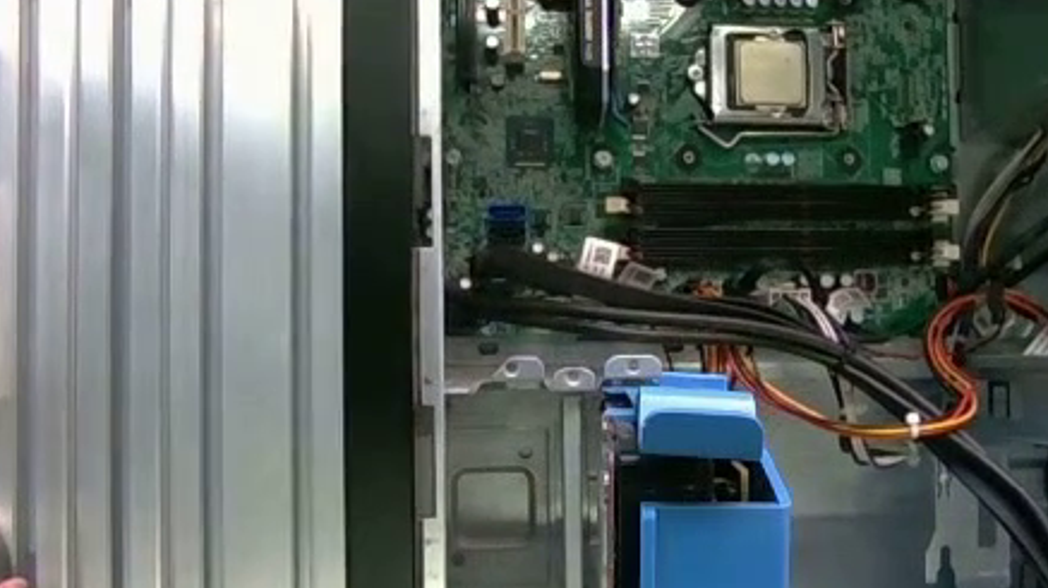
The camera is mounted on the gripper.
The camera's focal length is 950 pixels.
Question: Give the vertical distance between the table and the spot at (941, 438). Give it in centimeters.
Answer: Its height is 9.3 cm.

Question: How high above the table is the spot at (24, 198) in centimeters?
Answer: It's 0.0 cm up.

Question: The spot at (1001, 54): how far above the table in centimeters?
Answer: Its height is 4.2 cm.

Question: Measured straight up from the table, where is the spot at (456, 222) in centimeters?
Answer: Its height is 1.7 cm.

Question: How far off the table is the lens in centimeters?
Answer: It's 43.6 cm up.

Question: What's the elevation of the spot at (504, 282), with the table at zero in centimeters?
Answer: Its height is 6.8 cm.

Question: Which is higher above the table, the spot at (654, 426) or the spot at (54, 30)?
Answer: The spot at (654, 426) is higher.

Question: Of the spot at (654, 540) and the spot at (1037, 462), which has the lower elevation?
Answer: It's the spot at (1037, 462).

